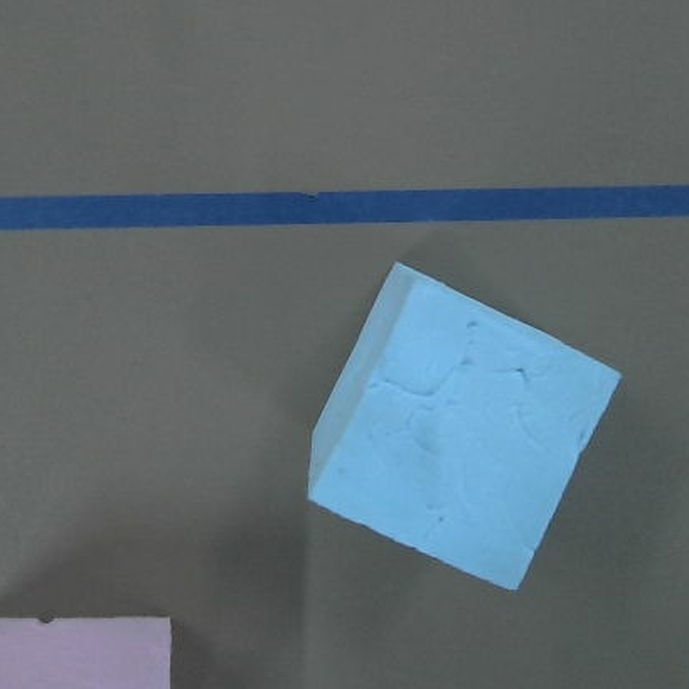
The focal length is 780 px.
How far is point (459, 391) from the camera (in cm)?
19.2
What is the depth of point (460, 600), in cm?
26.0
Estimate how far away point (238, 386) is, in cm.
24.6
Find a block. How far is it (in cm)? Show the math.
Pixel: (457, 421)
Edges: (399, 542), (508, 317)
Size in the image = sqrt((508 - 399)^2 + (542 - 317)^2) = 250 px
Actual size ≈ 6.2 cm
Distance = focal length * actual size / size in the image = 780 * 6.2 / 250 = 19.3 cm
